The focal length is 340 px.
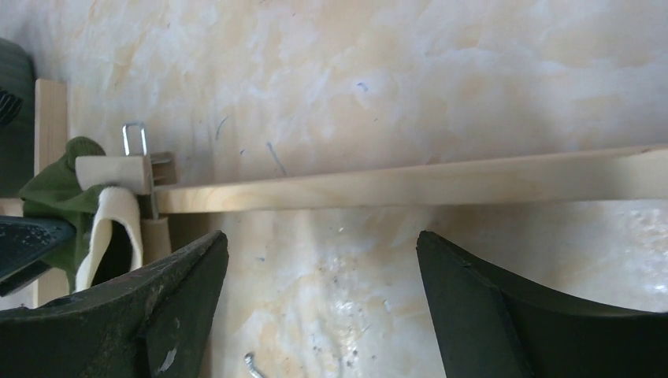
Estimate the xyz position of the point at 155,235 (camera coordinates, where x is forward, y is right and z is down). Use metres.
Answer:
(0.188, -0.099, 0.025)

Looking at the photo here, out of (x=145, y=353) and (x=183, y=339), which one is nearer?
(x=145, y=353)

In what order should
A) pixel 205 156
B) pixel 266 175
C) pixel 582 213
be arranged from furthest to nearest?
pixel 205 156 → pixel 266 175 → pixel 582 213

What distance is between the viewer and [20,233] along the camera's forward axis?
217mm

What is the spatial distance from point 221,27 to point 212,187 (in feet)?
0.437

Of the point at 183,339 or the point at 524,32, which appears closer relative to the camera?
the point at 183,339

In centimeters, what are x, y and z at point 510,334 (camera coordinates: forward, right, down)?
(7.5, 3.9, 3.2)

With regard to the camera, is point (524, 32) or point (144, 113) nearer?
point (524, 32)

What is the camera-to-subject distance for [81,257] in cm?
22.5

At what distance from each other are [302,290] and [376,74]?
0.122 meters

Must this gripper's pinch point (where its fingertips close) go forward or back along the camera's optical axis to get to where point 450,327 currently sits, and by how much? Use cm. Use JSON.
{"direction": "back", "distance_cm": 3.8}

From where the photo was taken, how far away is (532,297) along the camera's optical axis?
0.077 m

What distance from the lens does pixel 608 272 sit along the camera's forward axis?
0.391ft

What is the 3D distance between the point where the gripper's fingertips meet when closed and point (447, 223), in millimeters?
54

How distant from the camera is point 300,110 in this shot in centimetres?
19.4

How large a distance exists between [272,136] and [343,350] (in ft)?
0.415

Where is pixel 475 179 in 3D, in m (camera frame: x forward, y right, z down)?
(0.104, 0.043, -0.003)

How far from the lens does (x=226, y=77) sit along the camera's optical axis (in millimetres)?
228

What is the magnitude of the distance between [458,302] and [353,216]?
3.11 inches

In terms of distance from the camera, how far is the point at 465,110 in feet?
0.481

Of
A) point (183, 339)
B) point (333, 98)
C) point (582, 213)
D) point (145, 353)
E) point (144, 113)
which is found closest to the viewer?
point (145, 353)

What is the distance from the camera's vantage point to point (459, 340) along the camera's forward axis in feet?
0.341

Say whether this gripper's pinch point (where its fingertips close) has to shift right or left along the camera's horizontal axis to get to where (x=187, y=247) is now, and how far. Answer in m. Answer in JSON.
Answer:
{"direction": "left", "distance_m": 0.047}

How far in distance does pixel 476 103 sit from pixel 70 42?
428mm

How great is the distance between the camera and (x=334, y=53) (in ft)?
0.599

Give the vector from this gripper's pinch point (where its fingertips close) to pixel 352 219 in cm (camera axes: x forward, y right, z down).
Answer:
(2.6, 1.3, -0.6)

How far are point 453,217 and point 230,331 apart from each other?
16.2 centimetres
